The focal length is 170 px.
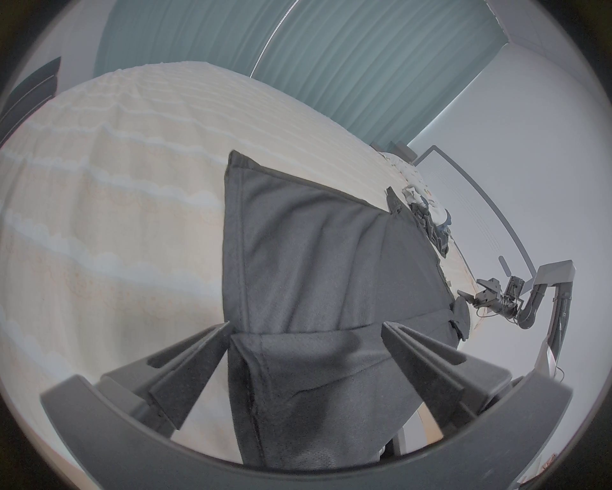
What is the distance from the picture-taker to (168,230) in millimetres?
103

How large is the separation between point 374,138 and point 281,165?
1.845 metres

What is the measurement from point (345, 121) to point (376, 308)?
1.762 m

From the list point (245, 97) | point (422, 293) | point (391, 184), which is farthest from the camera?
point (391, 184)

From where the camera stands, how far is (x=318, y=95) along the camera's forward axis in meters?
1.127

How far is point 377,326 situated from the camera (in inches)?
5.98

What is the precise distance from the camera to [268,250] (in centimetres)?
13.7

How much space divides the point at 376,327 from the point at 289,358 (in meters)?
0.099

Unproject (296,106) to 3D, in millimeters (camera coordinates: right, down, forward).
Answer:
(-44, -703, 686)

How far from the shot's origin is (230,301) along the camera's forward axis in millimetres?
103

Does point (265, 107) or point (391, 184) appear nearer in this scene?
point (265, 107)

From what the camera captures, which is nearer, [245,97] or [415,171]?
[245,97]

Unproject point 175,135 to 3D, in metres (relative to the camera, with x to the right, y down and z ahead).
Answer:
(-0.169, -0.143, 0.155)

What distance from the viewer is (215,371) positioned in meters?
0.075

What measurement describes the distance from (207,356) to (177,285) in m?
0.053

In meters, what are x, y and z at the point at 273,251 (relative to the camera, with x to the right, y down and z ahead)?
(-0.027, 0.005, 0.140)

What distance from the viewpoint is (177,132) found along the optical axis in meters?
0.159

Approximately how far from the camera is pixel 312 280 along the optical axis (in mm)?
144

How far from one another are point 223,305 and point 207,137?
22.4 centimetres

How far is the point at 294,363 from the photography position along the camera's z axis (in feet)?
0.314

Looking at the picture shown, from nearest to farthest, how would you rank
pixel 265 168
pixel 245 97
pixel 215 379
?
pixel 215 379, pixel 265 168, pixel 245 97

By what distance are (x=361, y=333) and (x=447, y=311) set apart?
314 mm

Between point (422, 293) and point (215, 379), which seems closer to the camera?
point (215, 379)
